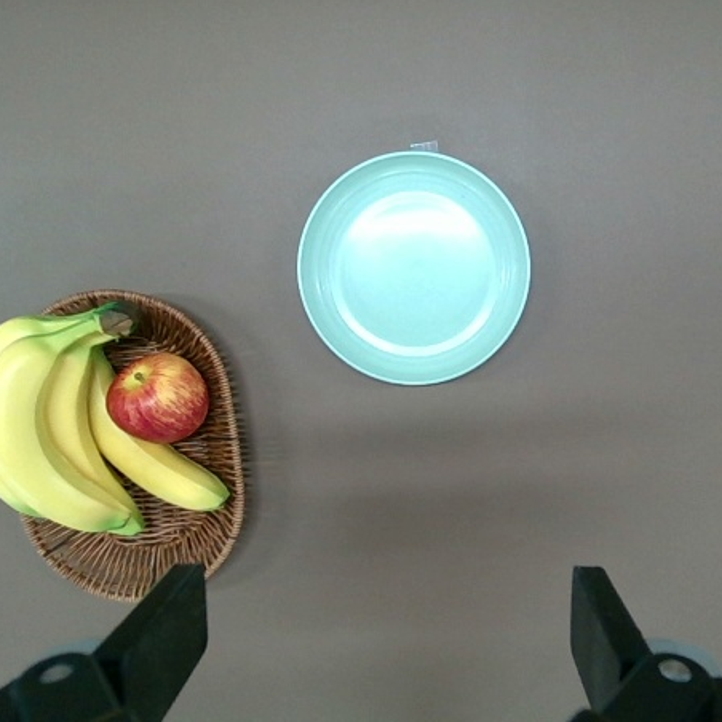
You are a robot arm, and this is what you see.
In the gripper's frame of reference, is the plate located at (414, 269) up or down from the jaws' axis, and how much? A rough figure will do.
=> It's 10 centimetres up.
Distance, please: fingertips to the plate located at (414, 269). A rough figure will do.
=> It measures 40 centimetres.
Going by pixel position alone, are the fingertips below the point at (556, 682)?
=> No.
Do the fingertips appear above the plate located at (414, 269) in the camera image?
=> No.
